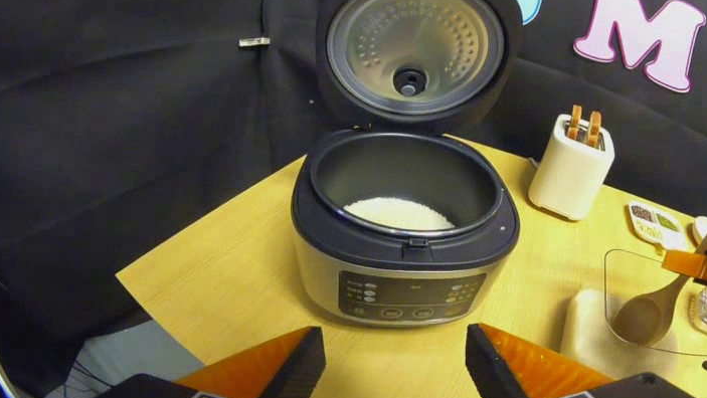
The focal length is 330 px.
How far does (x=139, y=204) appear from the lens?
2.403 ft

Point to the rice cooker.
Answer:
(405, 250)

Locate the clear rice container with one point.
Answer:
(606, 321)

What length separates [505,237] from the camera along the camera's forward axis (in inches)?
10.48

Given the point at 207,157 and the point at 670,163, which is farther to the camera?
the point at 207,157

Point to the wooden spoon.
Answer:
(646,315)

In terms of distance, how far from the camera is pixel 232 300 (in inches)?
14.12

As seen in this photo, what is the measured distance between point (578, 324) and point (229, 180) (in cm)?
101.8

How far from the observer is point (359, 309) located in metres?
0.285

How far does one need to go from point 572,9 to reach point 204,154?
43.09 inches

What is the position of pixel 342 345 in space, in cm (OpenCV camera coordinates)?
(-1.7, 18.1, 31.9)

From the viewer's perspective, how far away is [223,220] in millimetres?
487

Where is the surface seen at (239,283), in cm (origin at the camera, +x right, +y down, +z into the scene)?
(-14.8, 12.3, 38.3)

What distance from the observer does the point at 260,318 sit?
0.342 m

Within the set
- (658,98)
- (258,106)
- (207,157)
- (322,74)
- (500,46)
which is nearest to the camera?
(500,46)

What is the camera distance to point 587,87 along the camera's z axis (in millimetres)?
585

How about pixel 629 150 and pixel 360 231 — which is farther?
pixel 629 150

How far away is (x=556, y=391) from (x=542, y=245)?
0.464 meters

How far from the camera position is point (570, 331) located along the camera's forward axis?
0.937 feet

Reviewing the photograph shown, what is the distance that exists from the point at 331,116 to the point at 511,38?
72.5cm
